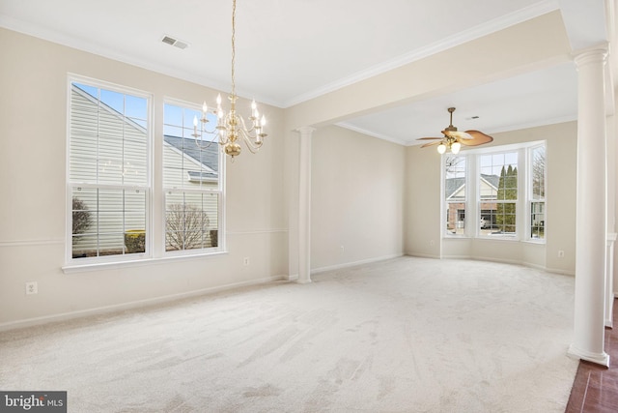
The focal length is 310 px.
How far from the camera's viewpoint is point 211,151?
4.56 m

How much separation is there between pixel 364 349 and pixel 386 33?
3062 mm

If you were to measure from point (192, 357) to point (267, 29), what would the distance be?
3118 millimetres

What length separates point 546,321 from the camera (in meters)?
3.39

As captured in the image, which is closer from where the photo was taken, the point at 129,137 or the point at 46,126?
the point at 46,126

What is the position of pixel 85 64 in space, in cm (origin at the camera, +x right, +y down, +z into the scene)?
(-251, -159, 349)

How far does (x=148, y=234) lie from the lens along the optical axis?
3.95 metres

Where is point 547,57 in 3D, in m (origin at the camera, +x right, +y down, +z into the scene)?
(2.09, -1.30, 2.72)

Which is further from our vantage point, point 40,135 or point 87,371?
point 40,135

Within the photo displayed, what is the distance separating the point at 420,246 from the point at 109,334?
23.1ft

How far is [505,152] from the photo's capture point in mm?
7336

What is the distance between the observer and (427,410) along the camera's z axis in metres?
1.88

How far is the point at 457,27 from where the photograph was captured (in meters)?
3.06

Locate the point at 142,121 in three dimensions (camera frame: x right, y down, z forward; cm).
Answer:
(-211, -108, 395)

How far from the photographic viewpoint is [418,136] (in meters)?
7.59

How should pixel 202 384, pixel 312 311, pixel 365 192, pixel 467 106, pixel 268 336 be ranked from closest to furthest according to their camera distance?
1. pixel 202 384
2. pixel 268 336
3. pixel 312 311
4. pixel 467 106
5. pixel 365 192

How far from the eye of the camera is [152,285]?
3930 mm

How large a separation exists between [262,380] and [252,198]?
3139 millimetres

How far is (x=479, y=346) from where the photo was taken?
2.75 metres

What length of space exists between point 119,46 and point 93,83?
1.70ft

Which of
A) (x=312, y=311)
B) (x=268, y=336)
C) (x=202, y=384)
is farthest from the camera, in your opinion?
(x=312, y=311)

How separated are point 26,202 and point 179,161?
1.66m

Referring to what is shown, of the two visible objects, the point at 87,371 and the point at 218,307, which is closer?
the point at 87,371
